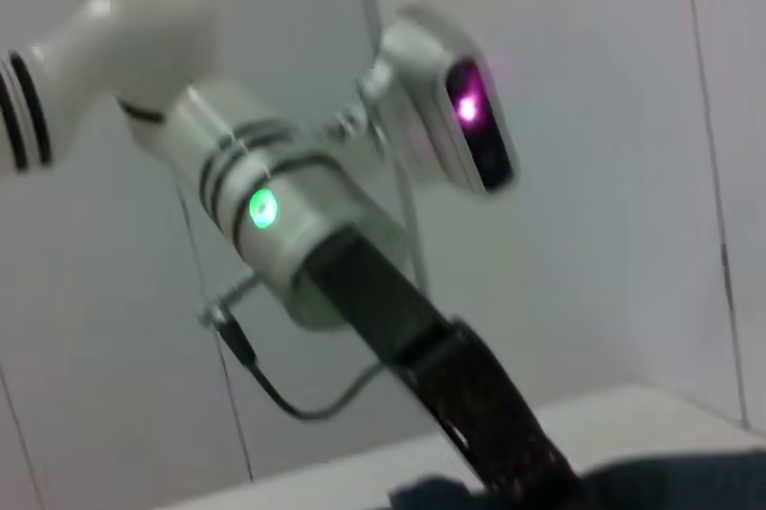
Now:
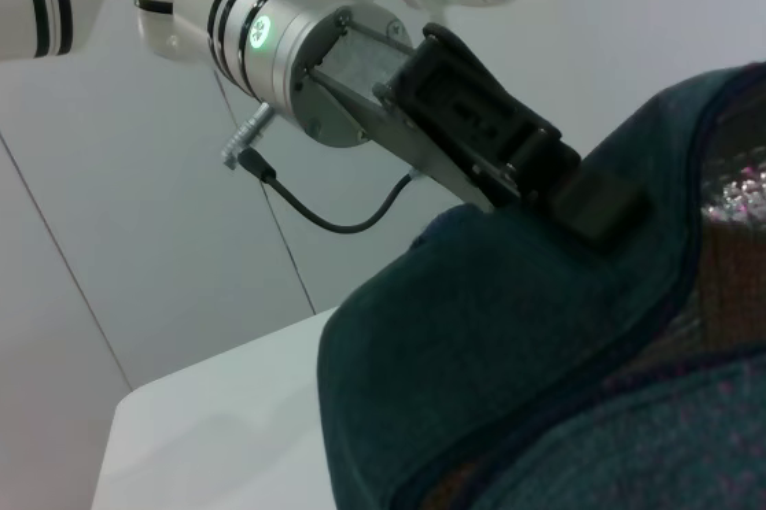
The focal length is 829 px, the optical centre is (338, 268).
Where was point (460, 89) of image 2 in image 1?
moved
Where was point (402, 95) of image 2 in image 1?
moved
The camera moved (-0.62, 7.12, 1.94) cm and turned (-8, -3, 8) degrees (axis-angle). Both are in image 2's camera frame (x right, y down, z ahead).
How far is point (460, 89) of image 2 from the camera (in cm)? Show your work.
In image 1: it moved, so can't triangulate
Estimated depth ≈ 21.7 cm
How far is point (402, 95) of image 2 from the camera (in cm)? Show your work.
In image 1: it moved, so can't triangulate
Estimated depth ≈ 21.9 cm
